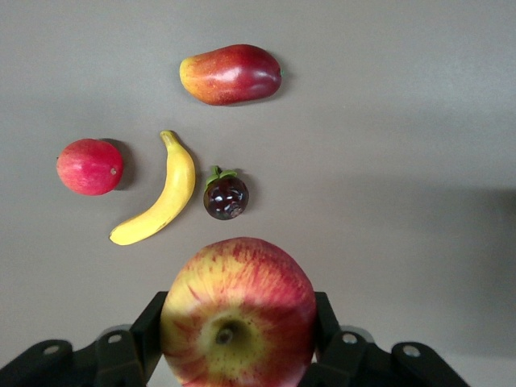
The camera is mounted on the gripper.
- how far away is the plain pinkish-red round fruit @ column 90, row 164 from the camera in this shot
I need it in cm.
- 39.4 centimetres
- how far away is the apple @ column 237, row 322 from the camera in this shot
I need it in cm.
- 12.1 centimetres
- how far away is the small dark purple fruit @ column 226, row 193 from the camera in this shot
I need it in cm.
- 40.0 centimetres
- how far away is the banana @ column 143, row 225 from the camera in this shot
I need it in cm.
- 44.5 centimetres
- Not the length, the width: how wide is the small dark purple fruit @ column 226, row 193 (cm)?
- 5.7 centimetres
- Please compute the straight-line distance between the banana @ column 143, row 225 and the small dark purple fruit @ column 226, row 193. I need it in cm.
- 13.9 centimetres
